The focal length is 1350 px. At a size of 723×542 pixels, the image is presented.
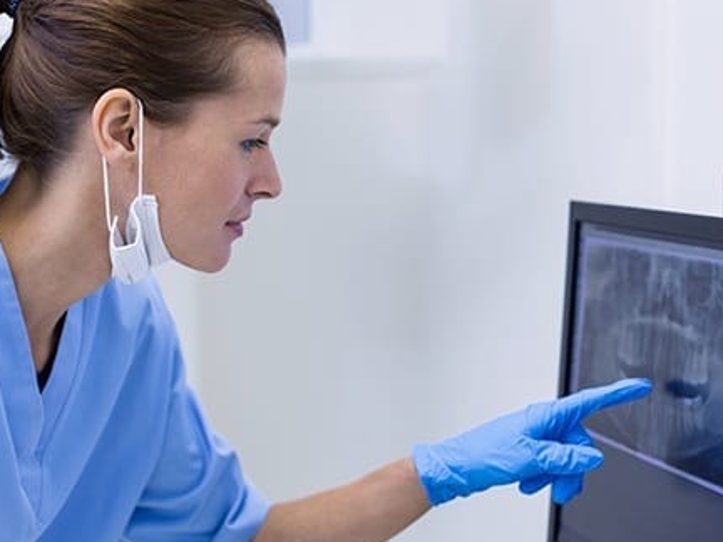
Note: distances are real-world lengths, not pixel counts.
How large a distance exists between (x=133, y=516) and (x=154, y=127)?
1.68 feet

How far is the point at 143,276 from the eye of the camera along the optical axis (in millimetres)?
1257

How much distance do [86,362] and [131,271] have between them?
0.17 metres

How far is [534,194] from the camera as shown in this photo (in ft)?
6.29

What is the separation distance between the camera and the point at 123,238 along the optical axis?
1.24m

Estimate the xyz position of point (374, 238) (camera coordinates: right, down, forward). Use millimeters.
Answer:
(21, -55, 2289)

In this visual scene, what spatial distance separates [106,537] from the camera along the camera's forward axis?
1.43m

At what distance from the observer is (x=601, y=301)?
1.26m

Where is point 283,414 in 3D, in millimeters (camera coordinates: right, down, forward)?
(-135, 248, 2336)

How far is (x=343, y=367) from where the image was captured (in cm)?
232

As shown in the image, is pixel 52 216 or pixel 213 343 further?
pixel 213 343

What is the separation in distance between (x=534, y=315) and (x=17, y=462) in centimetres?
89

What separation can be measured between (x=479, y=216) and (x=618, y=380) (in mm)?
842

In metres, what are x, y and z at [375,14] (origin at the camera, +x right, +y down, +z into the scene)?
(0.02, -0.33, 1.74)

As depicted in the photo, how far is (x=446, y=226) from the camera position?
2192mm

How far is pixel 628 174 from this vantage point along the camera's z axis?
1718mm

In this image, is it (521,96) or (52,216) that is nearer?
(52,216)

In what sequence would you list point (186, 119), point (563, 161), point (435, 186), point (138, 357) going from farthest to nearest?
point (435, 186) → point (563, 161) → point (138, 357) → point (186, 119)

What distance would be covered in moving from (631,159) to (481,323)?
18.1 inches

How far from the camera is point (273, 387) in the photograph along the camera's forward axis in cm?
233

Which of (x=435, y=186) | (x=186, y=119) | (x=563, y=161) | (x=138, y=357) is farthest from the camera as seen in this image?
(x=435, y=186)

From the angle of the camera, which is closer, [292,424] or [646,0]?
[646,0]

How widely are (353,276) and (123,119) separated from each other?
1.14 meters
